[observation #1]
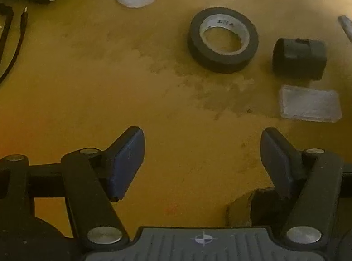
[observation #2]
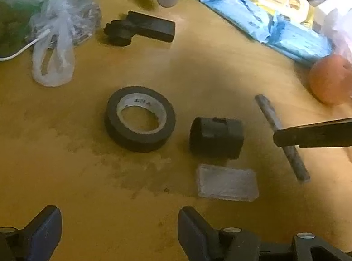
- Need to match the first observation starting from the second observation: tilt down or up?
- Down
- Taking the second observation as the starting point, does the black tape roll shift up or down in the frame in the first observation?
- Up
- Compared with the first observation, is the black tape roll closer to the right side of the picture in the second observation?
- No
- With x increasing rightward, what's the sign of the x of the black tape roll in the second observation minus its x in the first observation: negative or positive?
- Negative
